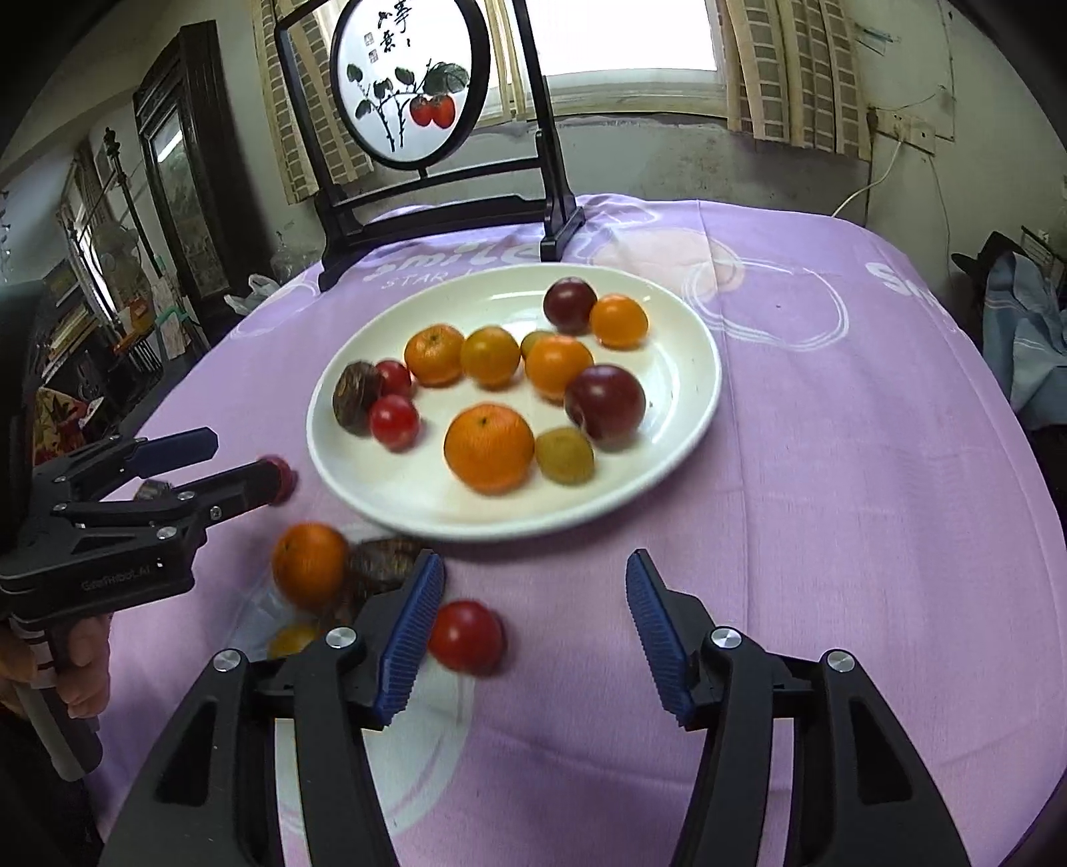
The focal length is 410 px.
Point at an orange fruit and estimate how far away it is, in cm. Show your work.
Position in the image: (487, 441)
Edge pixels: (446, 434), (531, 462)
Size in the image = sqrt((531 - 446)^2 + (462 - 434)^2) = 89 px
Actual size ≈ 4.3 cm
Depth = focal length * actual size / size in the image = 410 * 4.3 / 89 = 19.8 cm
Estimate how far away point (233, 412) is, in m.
0.32
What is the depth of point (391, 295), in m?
0.40
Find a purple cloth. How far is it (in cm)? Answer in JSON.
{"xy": [861, 498], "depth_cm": 16.2}
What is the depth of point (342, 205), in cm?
46.8
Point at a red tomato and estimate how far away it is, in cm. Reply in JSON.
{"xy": [468, 633], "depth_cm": 14.1}
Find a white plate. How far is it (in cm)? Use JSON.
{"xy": [409, 492], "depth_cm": 21.3}
